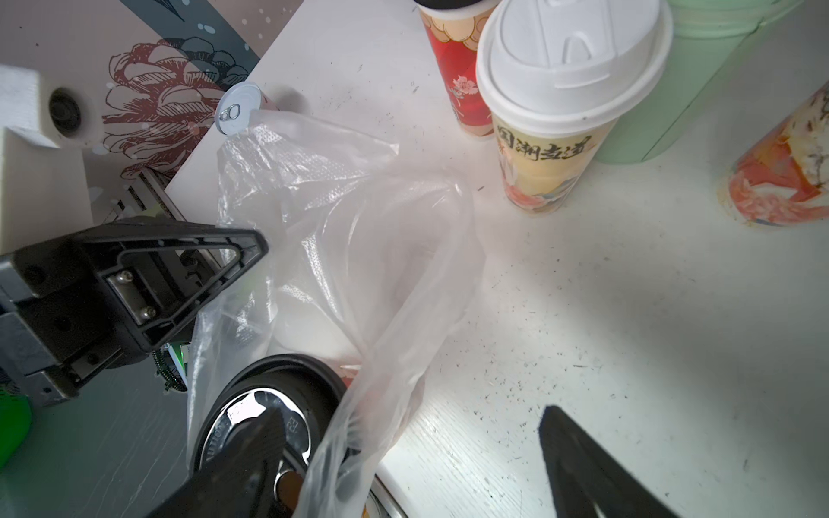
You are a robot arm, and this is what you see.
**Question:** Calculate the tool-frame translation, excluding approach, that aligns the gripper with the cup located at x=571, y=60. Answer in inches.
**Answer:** Right by 2.8 inches, then up by 4.1 inches

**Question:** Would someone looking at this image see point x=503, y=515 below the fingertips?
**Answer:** Yes

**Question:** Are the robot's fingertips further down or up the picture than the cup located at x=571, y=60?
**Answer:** Down

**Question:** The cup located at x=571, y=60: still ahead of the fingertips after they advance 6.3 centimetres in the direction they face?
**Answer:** Yes

